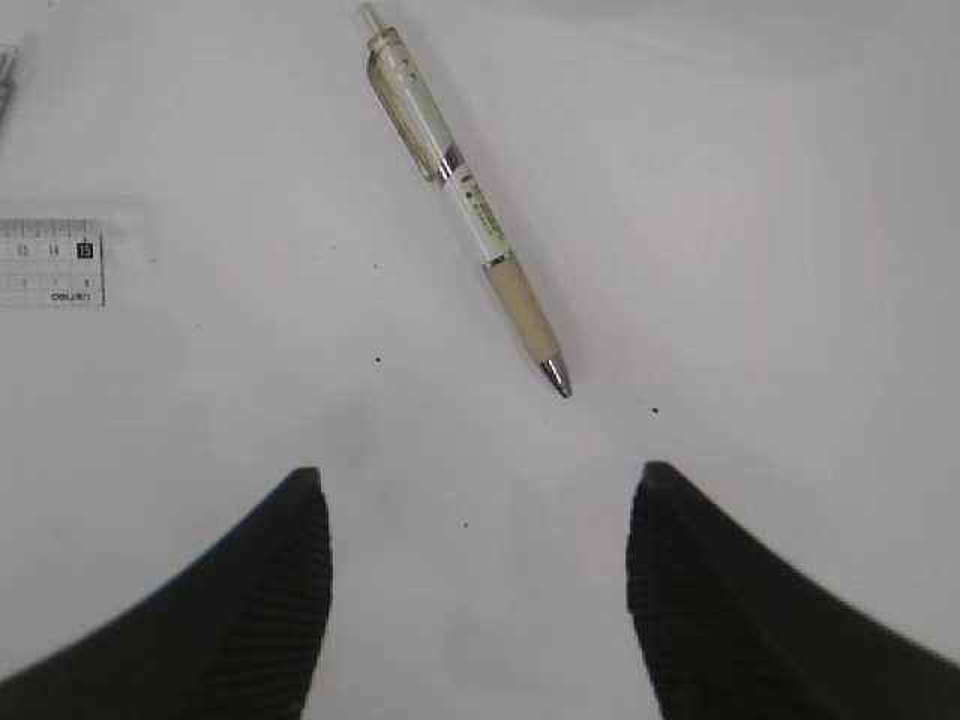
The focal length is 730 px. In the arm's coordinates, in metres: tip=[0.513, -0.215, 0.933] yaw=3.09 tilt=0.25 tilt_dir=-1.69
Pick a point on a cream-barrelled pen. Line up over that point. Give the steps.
Cream-barrelled pen: at (467, 215)
Where the gripper would land: (461, 334)
Gap right in the image ≈ 0.002 m
Gap up in the image ≈ 0.041 m
Image right, in the arm's axes = (cos(yaw), sin(yaw)) = (cos(3.09), sin(3.09)) = (-0.999, 0.052)
Image up, in the arm's axes = (-sin(yaw), cos(yaw)) = (-0.052, -0.999)
Move = gap right * image right + gap up * image up = 0.002 * (-0.999, 0.052) + 0.041 * (-0.052, -0.999) = (-0.004, -0.041) m
Target = tip + move = (0.513, -0.215) + (-0.004, -0.041) = (0.509, -0.256) m
Distance to move = sqrt((-0.004)^2 + (-0.041)^2) = 0.041 m
Lined up to begin with (within 0.02 m)? 0.041 >= 0.02, so no
